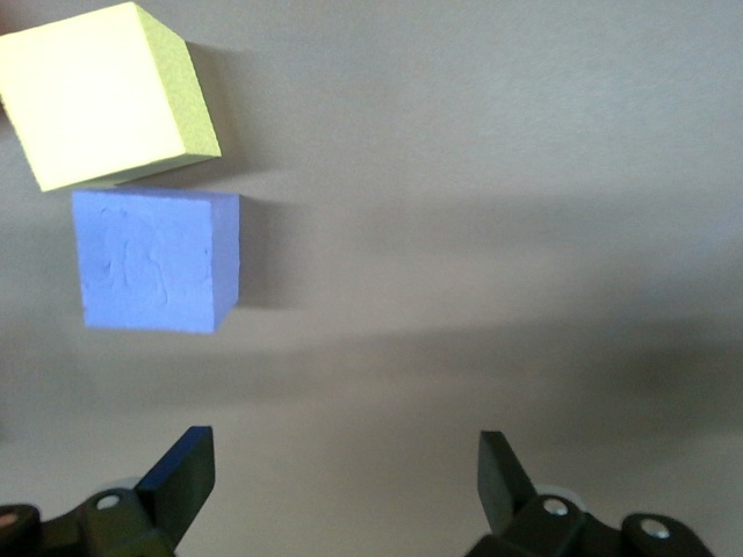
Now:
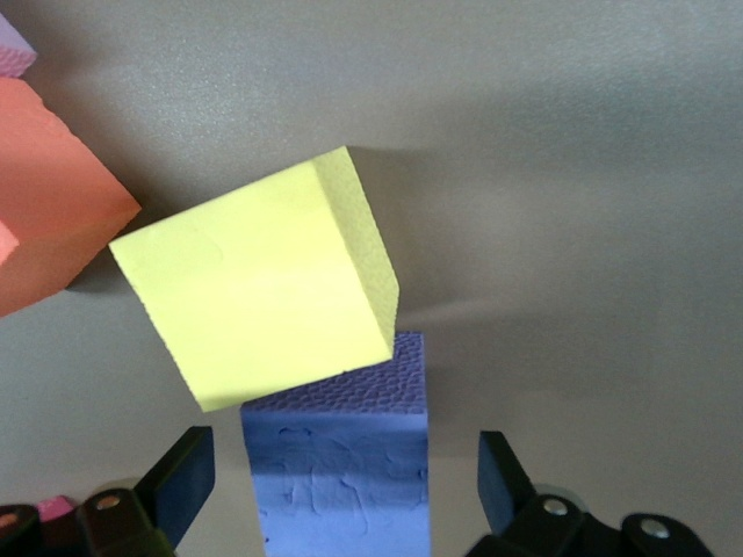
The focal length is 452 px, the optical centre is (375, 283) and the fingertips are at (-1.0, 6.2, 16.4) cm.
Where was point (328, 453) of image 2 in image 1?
[138, 232]
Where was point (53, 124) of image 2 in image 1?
out of view
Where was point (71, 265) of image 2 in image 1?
out of view
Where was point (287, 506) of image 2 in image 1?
[105, 278]
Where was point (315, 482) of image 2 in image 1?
[128, 256]
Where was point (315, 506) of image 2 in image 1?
[127, 278]
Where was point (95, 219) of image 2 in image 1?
out of view
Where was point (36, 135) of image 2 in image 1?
out of view
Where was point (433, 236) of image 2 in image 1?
[247, 113]
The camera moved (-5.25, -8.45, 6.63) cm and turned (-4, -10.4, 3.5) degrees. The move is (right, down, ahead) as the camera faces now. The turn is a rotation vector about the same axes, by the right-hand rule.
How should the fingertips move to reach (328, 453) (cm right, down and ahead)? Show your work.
Same point in image 1: (138, 232)
Lens distortion: small
Without the rotation = (138, 232) rotated by (4, 10.4, -3.5) degrees = (230, 216)
Disparity in y = 216 − 453 = -237 px
Pixels from centre = 216 − 283 = -67 px
Depth = (focal length × move down − pixels from centre × move ahead) / disparity = (452 × (-8.45) − (-67) × 6.63) / (-237) = (-3819.4 − (-444.21)) / (-237) = -3375.19 / (-237) = 14.2 cm
Right of the camera = (x − centre x) × depth / focal length = (328 − 375) × 14.2 / 452 = -1.5 cm
Down from the camera = (y − centre y) × depth / focal length = (453 − 283) × 14.2 / 452 = 5.3 cm
Offset = (right, down, depth) − fingertips = (-1.5, 5.3, 14.2) − (-1.0, 6.2, 16.4) = (-0.5, -0.9, -2.2) cm
Between the fingers? yes
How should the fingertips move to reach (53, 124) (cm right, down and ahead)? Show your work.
Same point in image 1: out of view, so can't triangulate
Depth by eye ≈ 16.6 cm
Right of the camera ≈ -12.0 cm
Down from the camera ≈ -5.9 cm
Offset = (right, down, depth) − fingertips = (-12.0, -5.9, 16.6) − (-1.0, 6.2, 16.4) = (-11.0, -12.1, 0.2) cm
Between the fingers? no
